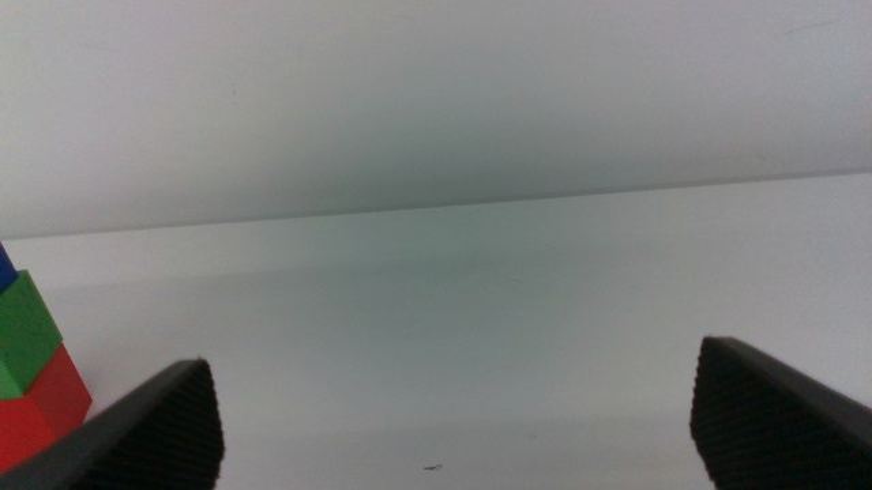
Question: What is the distance that the fingertips are from the green cube? I need it in inches.
Answer: 12.8 inches

